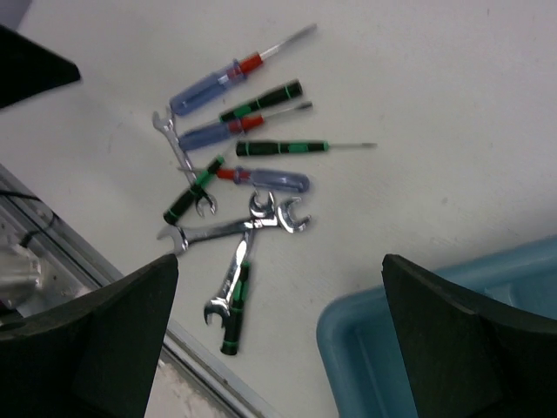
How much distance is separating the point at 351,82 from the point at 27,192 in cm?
45.6

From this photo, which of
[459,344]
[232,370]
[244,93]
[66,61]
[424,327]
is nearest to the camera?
[459,344]

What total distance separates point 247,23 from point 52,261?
0.385 metres

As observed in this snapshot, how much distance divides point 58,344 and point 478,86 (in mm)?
370

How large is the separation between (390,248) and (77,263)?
38.2cm

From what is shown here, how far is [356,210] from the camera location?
0.340 metres

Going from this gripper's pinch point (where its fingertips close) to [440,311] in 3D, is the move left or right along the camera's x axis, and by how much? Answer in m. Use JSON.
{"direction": "right", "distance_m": 0.046}

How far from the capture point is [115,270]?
41.6 centimetres

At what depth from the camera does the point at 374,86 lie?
348 mm

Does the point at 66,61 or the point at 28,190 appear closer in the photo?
the point at 66,61

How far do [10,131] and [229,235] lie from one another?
0.386m

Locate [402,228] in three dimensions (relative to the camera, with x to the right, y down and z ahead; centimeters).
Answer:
(11.4, 1.6, 32.5)

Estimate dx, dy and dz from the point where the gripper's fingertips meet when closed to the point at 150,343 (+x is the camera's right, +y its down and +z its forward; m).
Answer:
(-0.044, 0.023, -0.029)

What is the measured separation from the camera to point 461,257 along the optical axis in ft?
1.009

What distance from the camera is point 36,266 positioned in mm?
434

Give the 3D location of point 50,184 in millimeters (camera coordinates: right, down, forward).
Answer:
(-316, -37, 460)

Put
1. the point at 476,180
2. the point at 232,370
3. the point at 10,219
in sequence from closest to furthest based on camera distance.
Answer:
the point at 476,180, the point at 232,370, the point at 10,219

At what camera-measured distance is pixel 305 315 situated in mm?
343

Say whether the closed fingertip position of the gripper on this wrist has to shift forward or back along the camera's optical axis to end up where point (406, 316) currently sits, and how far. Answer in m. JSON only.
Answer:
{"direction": "back", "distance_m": 0.028}

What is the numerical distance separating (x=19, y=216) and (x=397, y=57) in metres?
0.523

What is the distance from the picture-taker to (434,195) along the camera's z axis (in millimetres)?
320

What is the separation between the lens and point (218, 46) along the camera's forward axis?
15.98 inches

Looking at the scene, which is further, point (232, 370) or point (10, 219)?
point (10, 219)

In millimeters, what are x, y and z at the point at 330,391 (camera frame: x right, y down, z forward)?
(46, 174, 328)

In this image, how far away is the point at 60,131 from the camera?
0.465m

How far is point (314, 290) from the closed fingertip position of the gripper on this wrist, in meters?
0.205

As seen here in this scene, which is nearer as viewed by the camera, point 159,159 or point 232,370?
point 232,370
